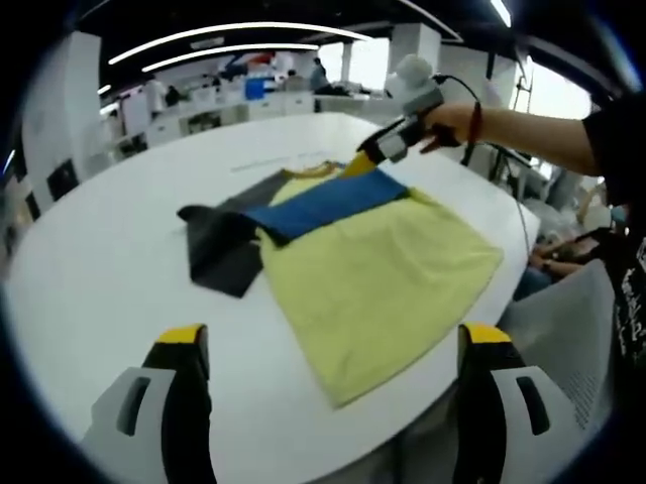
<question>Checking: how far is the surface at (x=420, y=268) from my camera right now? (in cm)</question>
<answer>28 centimetres, roughly.</answer>
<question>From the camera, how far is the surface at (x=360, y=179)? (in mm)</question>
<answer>About 446 millimetres.</answer>
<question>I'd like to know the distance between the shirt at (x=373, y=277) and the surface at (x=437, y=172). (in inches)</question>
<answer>Best guess: 18 inches.</answer>
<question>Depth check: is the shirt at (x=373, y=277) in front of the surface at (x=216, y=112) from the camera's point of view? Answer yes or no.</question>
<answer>yes</answer>
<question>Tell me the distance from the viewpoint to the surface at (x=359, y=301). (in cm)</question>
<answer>About 23 centimetres.</answer>
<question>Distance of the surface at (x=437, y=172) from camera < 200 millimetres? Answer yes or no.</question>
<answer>no</answer>
